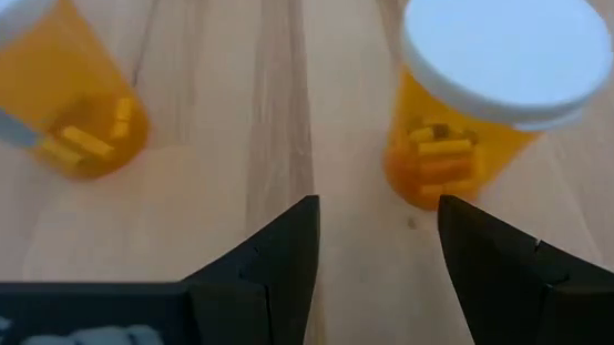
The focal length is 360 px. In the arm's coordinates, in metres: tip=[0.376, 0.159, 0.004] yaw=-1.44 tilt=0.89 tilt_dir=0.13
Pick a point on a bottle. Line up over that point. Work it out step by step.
Bottle: at (509, 54)
Spot straight below the gripper: (376, 223)
Gap right in the picture ≈ 0.024 m
Gap up in the picture ≈ 0.015 m
Picture right, in the arm's axes = (cos(yaw), sin(yaw)) = (cos(-1.44), sin(-1.44)) = (0.130, -0.991)
Picture up, in the arm's axes = (-sin(yaw), cos(yaw)) = (0.991, 0.130)
Move = gap right × picture right + gap up × picture up = 0.024 × (0.130, -0.991) + 0.015 × (0.991, 0.130) = (0.018, -0.022) m
New position = tip + move = (0.376, 0.159) + (0.018, -0.022) = (0.394, 0.137) m
Length of the move = √(0.018² + (-0.022)²) = 0.028 m
Already lined up (within 0.02 m)? 0.028 ≥ 0.02, so no
